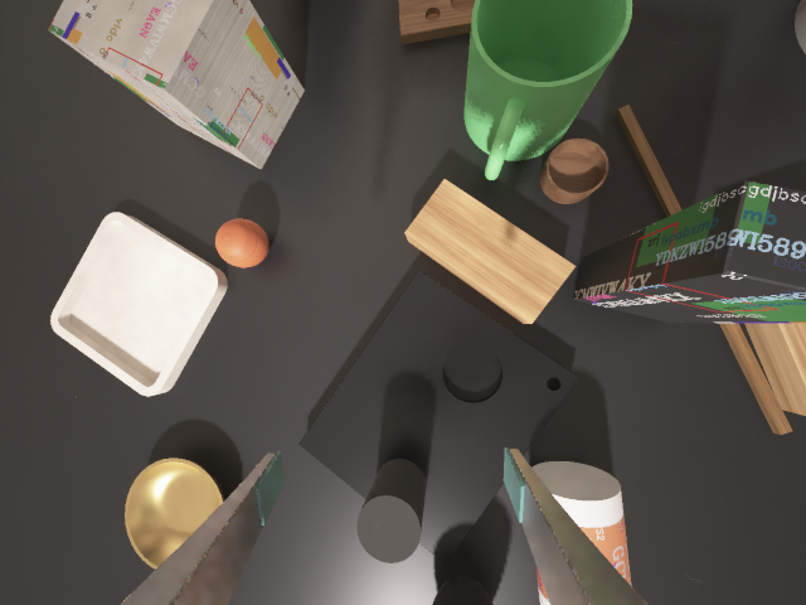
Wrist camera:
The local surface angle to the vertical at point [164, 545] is 46 degrees.
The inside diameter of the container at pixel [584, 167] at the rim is 39 millimeters.
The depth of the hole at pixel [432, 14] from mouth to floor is 6 millimeters.
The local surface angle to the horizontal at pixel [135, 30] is 0 degrees.
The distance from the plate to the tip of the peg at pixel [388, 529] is 52 millimeters.
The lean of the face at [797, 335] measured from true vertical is 90 degrees.
